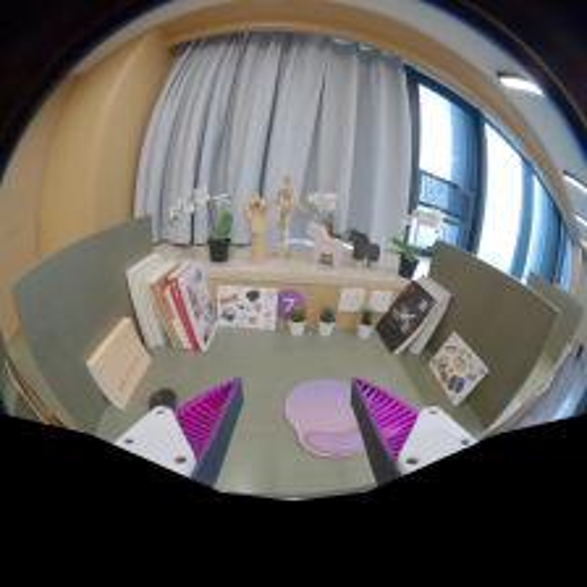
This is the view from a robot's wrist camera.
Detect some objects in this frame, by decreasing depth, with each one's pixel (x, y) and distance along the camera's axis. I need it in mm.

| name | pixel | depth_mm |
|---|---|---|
| black horse figurine | [362, 250] | 835 |
| white orchid plant | [323, 203] | 829 |
| wooden mannequin figure | [286, 195] | 825 |
| white horse figurine | [323, 245] | 823 |
| small potted plant | [410, 263] | 811 |
| small potted plant | [365, 318] | 808 |
| small potted plant | [328, 315] | 796 |
| colorful sticker card | [237, 305] | 795 |
| small potted plant | [297, 315] | 792 |
| black book | [407, 315] | 745 |
| wooden mannequin figure | [255, 210] | 730 |
| white orchid plant | [423, 216] | 706 |
| white orchid plant | [200, 197] | 647 |
| red and white book | [182, 268] | 644 |
| red and white book | [192, 284] | 639 |
| beige book | [158, 279] | 574 |
| colorful sticker card | [454, 365] | 567 |
| purple mouse pad | [323, 420] | 479 |
| beige book | [121, 360] | 454 |
| black computer mouse | [166, 397] | 447 |

